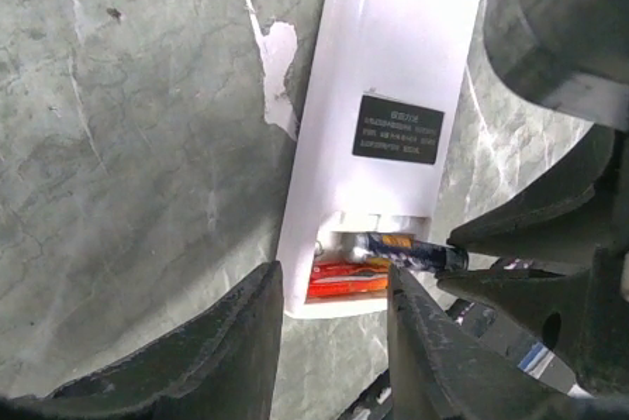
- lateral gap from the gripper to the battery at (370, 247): right: 0.4 inches
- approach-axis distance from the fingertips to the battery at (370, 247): 1.1 inches
